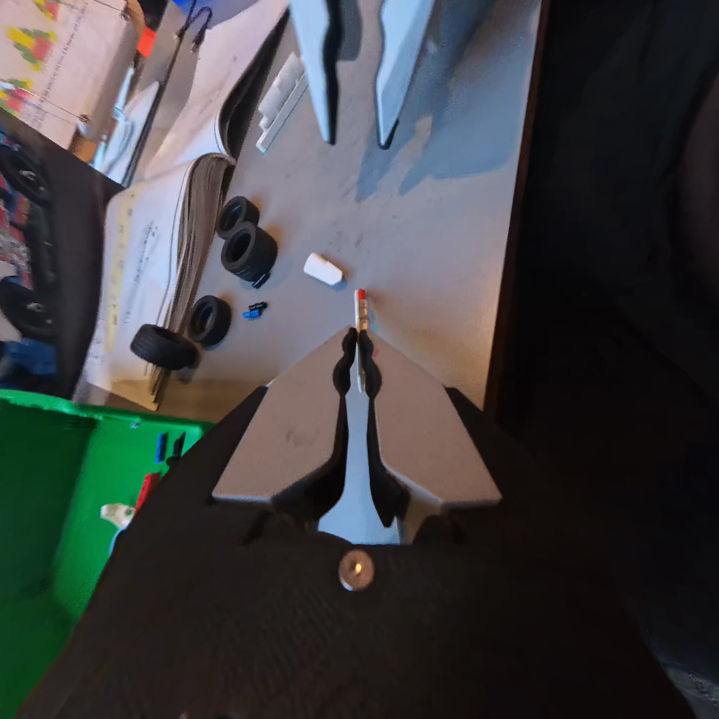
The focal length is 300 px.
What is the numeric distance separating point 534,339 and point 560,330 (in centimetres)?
1.9

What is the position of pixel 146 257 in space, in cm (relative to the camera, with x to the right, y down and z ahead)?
(-21.7, -10.4, 30.8)

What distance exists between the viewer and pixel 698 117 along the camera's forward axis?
17.0cm

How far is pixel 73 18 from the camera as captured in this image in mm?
434

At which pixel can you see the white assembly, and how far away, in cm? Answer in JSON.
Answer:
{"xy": [282, 103], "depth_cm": 28.2}

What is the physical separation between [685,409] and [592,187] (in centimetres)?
16.7

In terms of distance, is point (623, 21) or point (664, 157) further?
point (623, 21)

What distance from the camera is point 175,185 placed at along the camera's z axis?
11.52 inches

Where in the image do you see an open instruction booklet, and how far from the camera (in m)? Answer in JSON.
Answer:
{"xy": [164, 249], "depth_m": 0.290}

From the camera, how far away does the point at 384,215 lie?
19.7 centimetres

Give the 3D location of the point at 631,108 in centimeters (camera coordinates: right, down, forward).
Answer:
(19.3, -17.8, 21.4)

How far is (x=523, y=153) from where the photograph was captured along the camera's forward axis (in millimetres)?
162

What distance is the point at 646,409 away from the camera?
18.6 centimetres

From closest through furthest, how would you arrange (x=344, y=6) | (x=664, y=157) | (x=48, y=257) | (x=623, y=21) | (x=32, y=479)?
(x=344, y=6) → (x=664, y=157) → (x=623, y=21) → (x=32, y=479) → (x=48, y=257)

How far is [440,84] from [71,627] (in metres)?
0.515

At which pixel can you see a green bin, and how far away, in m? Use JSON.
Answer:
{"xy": [47, 487], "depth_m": 0.306}

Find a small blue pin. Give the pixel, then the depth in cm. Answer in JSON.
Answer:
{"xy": [255, 312], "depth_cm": 23.5}

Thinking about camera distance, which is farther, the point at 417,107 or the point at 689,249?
the point at 417,107

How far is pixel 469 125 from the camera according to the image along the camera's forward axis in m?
0.180

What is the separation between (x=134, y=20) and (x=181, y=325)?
0.562m

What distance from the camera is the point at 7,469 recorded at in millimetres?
284
